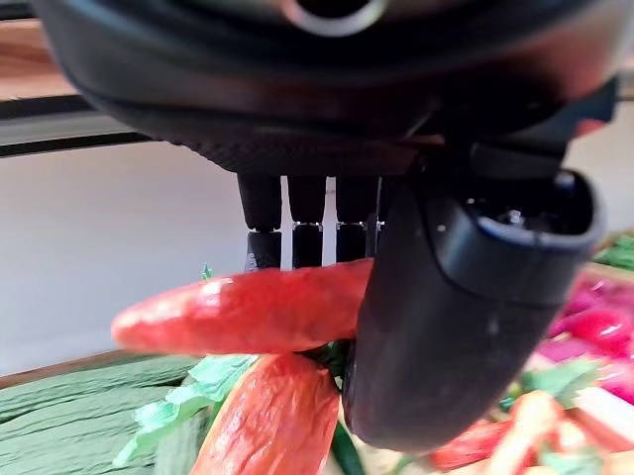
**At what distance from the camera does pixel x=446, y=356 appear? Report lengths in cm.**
I'd estimate 5.8 centimetres.

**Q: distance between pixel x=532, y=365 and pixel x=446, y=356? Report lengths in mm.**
Close to 368 millimetres.

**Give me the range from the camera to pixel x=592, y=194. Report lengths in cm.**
It's about 5.0 centimetres away.

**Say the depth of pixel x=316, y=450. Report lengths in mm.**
Its depth is about 91 millimetres.

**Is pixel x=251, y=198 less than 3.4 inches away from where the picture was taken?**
no

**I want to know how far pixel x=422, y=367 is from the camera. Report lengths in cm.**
About 6.1 centimetres.

